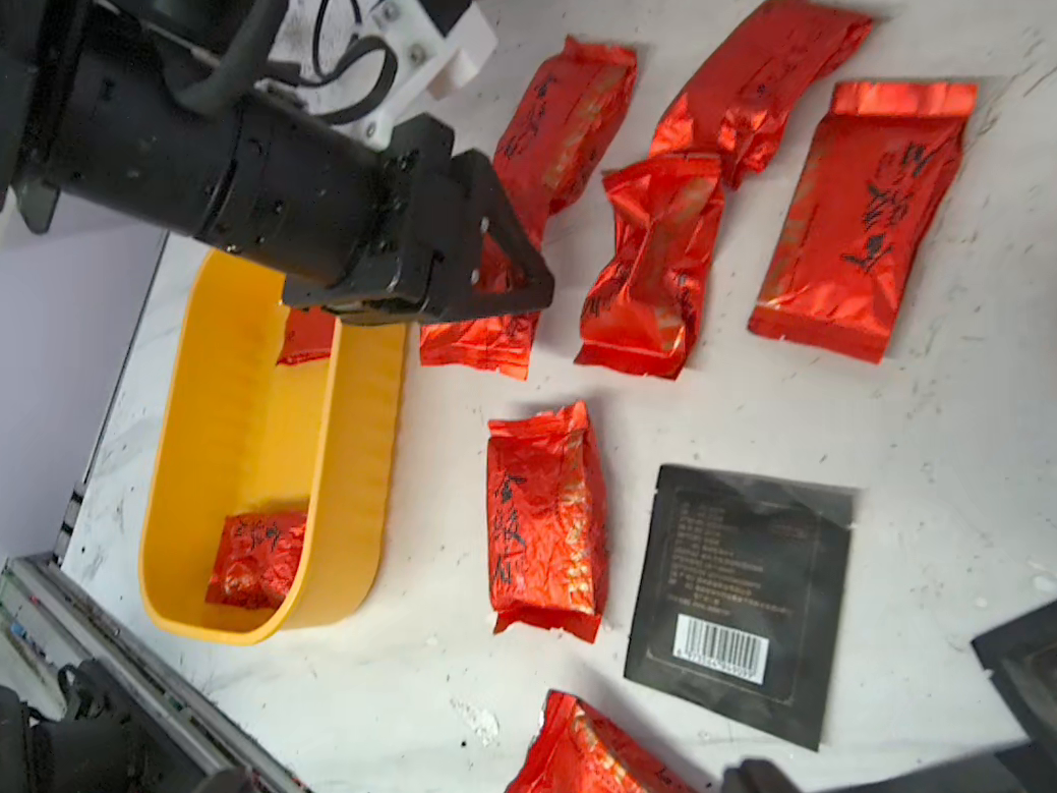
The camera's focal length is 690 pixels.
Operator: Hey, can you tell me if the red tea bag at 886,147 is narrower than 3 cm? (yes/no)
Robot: No
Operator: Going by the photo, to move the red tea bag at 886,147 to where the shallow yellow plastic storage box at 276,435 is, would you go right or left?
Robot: Left
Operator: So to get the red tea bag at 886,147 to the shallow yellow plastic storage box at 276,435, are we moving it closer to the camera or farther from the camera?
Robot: Farther
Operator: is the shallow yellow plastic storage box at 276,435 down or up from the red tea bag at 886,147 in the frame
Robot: Down
